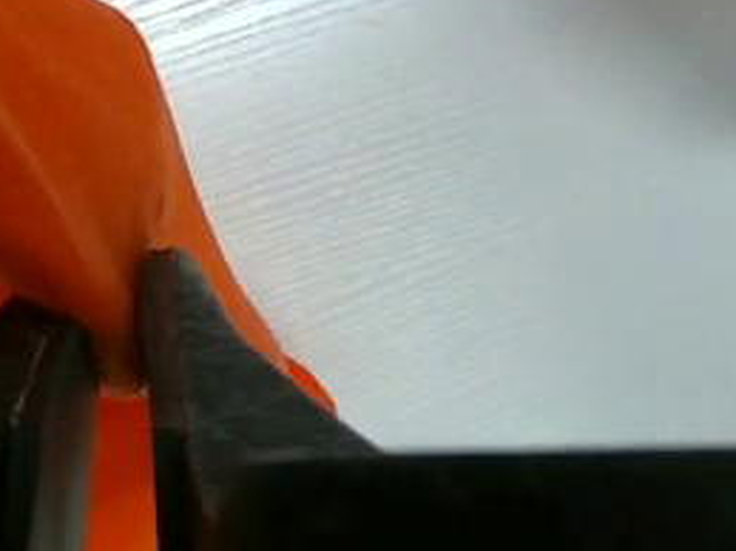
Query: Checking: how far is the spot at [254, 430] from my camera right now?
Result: I'd estimate 8.5 cm.
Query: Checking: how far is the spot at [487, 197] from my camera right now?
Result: I'd estimate 40.4 cm.
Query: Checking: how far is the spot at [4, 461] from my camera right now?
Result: I'd estimate 7.6 cm.
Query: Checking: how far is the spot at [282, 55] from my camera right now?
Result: I'd estimate 38.6 cm.
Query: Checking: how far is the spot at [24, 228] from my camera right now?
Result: I'd estimate 11.5 cm.
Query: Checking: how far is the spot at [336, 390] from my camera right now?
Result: I'd estimate 39.3 cm.
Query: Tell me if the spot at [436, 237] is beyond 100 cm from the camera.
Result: nope
